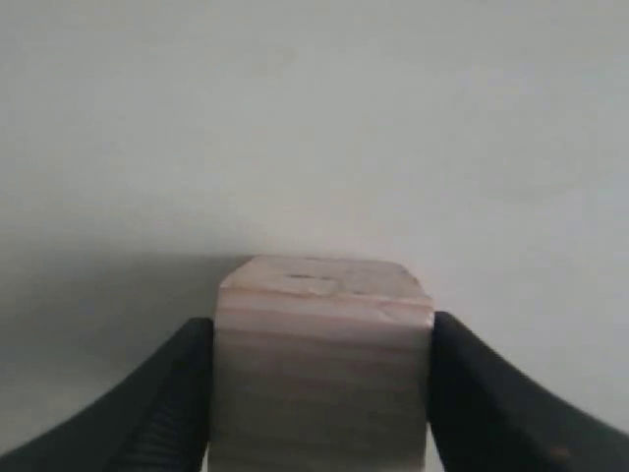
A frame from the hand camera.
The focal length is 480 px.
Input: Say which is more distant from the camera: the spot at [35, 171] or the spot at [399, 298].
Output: the spot at [35, 171]
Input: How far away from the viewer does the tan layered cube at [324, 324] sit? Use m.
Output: approx. 0.107 m
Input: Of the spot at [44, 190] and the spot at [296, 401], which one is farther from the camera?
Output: the spot at [44, 190]
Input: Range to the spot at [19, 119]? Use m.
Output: approx. 0.160 m
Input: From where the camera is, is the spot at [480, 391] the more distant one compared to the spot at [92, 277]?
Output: no
